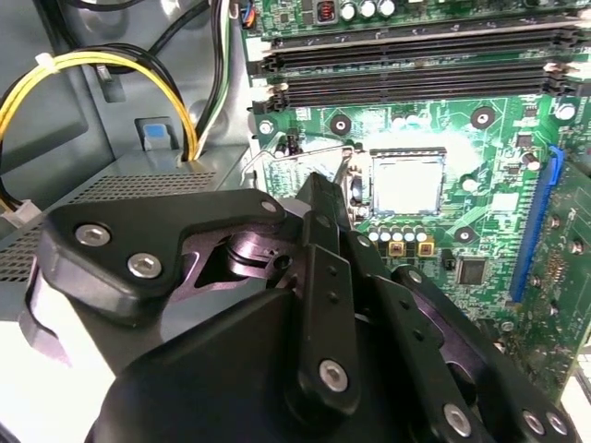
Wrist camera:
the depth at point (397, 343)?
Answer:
approx. 8.1 cm
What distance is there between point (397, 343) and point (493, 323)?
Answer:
approx. 22.2 cm
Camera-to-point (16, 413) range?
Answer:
approx. 14.5 cm
